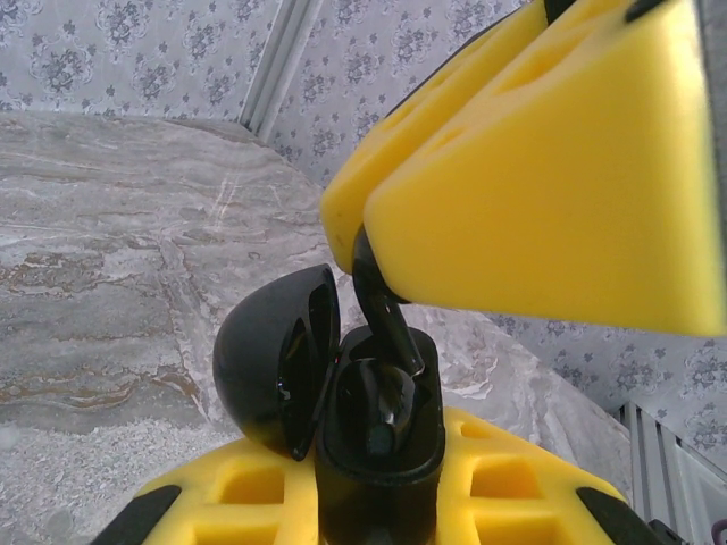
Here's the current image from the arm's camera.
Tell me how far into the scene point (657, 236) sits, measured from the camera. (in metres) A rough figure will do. I'd say 0.05 m.
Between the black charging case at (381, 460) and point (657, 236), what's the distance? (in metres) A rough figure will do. Just about 0.05 m.
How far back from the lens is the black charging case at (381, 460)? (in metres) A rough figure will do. I'd say 0.06 m.
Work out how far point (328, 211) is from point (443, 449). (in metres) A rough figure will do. It's about 0.04 m.
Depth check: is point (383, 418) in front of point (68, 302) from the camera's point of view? Yep
